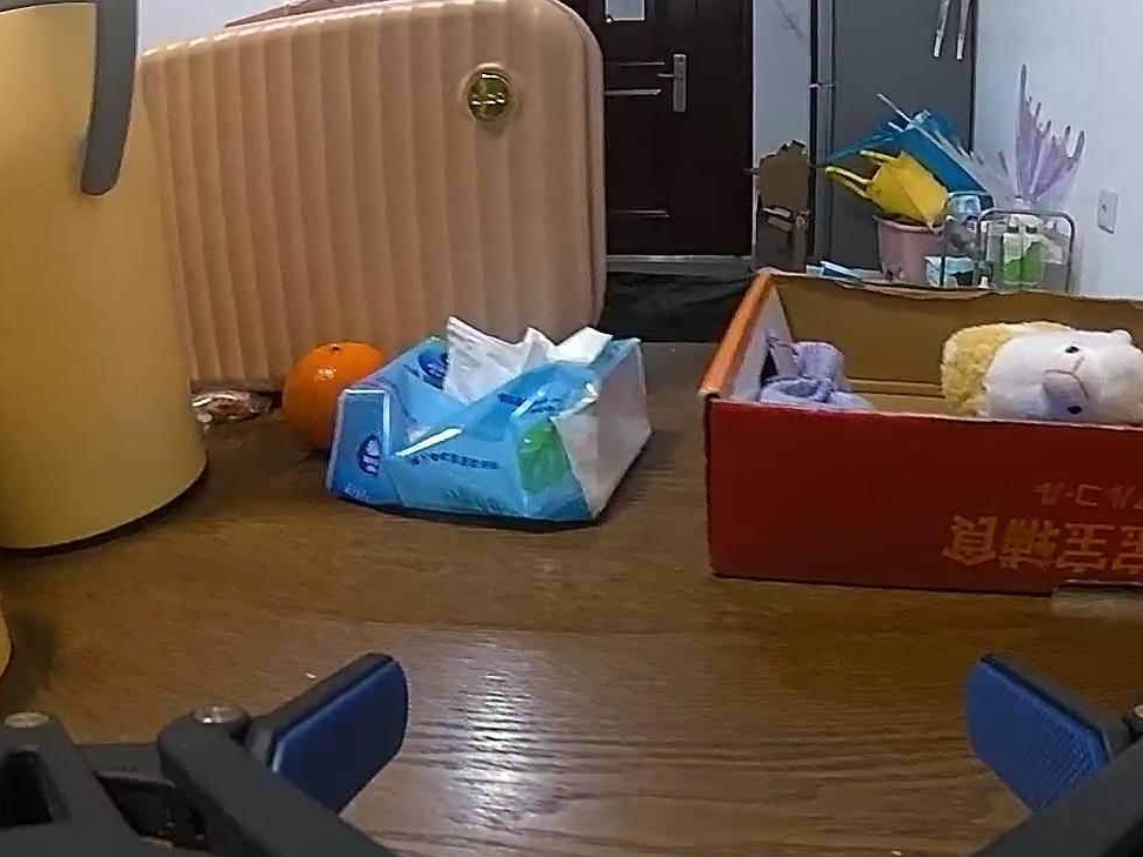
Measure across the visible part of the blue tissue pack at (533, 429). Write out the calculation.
Real size ≈ 14.8 cm
Edges: (336, 426), (648, 432)
Apparent size = √((648 − 336)² + (432 − 426)²) = 312 px
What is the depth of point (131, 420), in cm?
34.8
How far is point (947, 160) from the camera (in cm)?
234.5
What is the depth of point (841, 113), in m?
2.83
